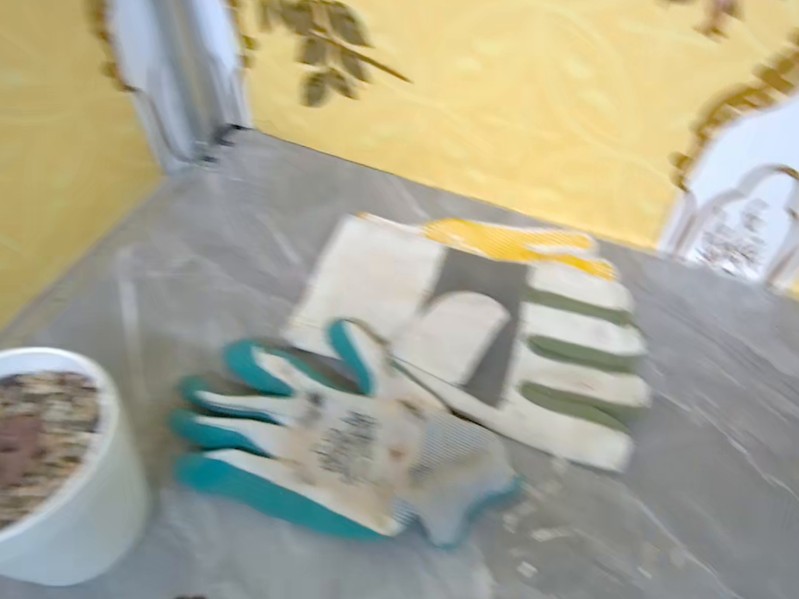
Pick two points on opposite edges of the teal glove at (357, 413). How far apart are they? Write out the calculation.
True size ≈ 11.3 cm
Opposite edges: (318, 530), (381, 344)
Size in the image = √((381 - 318)² + (530 - 344)²) = 196 px
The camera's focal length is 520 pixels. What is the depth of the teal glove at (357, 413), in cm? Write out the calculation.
Distance = focal length · true size / size in the image = 520 · 11.3 / 196 = 30.0 cm
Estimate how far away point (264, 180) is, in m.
0.482
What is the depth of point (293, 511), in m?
0.292
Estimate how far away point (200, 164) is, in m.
0.506
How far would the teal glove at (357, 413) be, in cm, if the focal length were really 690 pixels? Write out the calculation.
Distance = focal length · true size / size in the image = 690 · 11.3 / 196 = 39.8 cm
